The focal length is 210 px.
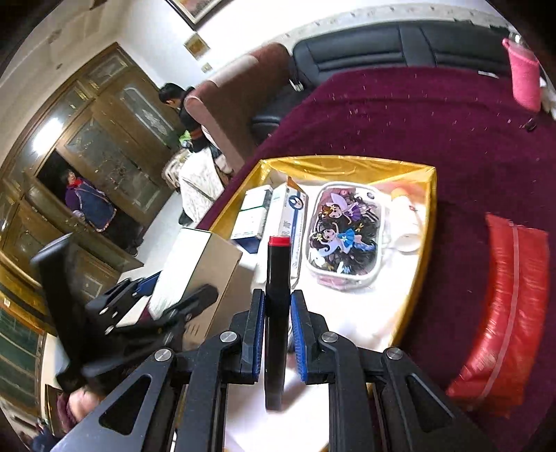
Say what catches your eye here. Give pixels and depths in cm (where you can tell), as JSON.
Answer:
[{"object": "cartoon pencil case", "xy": [346, 233], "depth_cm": 17.2}, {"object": "black marker", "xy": [277, 313], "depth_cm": 11.5}, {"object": "white bottle", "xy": [408, 223], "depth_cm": 15.1}, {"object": "red bag", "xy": [504, 306]}]

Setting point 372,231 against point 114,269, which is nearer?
point 372,231

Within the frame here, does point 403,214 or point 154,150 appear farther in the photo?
point 154,150

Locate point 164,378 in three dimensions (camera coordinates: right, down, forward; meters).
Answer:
(-0.036, 0.046, 0.053)

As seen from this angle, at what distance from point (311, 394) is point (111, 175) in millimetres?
3052

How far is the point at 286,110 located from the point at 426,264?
1257 mm

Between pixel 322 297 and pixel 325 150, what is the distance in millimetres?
226

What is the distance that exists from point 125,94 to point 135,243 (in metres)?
2.110

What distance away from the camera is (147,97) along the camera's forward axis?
207.3 cm

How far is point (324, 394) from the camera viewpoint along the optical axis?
13.2 cm

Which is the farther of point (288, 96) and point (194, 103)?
point (288, 96)

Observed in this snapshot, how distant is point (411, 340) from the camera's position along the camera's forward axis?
5.00 inches

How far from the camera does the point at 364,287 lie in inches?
6.58

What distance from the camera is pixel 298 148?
336mm

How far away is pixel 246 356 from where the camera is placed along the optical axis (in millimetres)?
71

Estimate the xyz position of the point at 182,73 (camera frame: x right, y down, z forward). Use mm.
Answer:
(-1150, -2077, 1882)

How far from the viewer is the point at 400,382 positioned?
0.049 metres

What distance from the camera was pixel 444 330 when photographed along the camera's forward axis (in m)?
0.115
